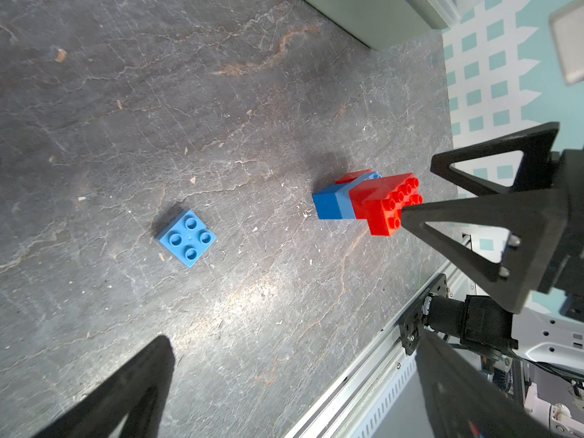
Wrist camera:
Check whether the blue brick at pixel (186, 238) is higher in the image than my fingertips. yes
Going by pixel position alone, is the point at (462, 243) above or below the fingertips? above
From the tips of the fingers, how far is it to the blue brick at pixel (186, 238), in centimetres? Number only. 13.1
